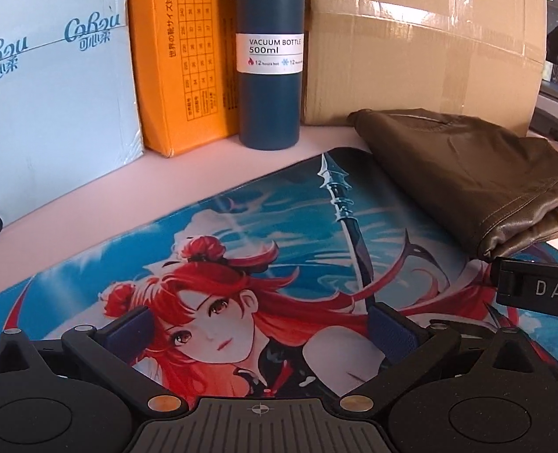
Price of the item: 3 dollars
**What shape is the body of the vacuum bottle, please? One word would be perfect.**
Cylindrical

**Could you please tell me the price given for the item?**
3 dollars

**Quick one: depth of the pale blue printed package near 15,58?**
approximately 0.166 m

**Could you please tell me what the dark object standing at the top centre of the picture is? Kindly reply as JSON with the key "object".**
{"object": "vacuum bottle"}

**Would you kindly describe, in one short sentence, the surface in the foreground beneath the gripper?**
It is a colourful mat printed with an anime-style character with long red hair.

